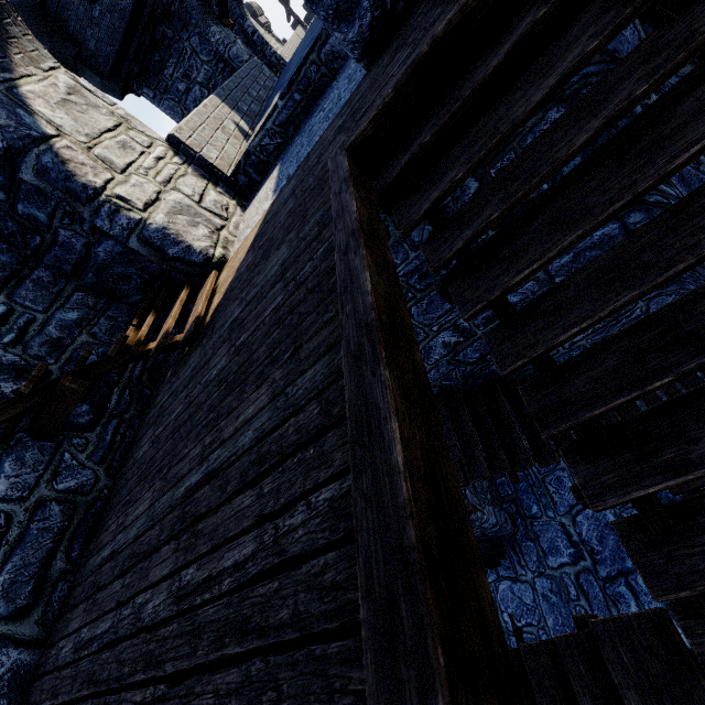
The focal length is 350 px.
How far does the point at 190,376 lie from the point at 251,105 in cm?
898

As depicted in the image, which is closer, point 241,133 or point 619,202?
point 619,202

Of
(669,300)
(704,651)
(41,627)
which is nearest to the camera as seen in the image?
(704,651)

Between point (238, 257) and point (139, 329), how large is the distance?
4.84ft

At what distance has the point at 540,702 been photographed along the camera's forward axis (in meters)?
2.21

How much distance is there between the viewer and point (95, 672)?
5.99 feet

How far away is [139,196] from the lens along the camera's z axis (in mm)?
4418

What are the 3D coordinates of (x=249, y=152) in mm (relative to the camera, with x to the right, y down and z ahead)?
(-1697, -3295, 5809)

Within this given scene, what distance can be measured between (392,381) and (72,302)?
543cm

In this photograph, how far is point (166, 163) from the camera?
527 cm

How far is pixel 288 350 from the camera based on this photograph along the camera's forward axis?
182 centimetres

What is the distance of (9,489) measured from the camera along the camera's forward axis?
329cm

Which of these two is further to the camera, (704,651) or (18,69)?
(18,69)

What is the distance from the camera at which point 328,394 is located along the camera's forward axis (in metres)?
1.33

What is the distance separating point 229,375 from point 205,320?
1.98 metres

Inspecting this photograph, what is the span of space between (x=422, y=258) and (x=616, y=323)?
4.03 metres

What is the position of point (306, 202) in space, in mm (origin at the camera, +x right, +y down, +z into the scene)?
(-387, -1274, 2986)

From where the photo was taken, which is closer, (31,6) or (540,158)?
(540,158)

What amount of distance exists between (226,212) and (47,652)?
17.8ft

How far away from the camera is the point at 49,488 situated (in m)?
3.49

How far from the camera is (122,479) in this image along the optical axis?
355 centimetres

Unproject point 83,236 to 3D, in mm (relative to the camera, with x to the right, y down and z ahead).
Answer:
(-3486, -1504, 4562)

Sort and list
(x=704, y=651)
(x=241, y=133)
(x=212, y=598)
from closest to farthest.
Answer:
(x=212, y=598) < (x=704, y=651) < (x=241, y=133)
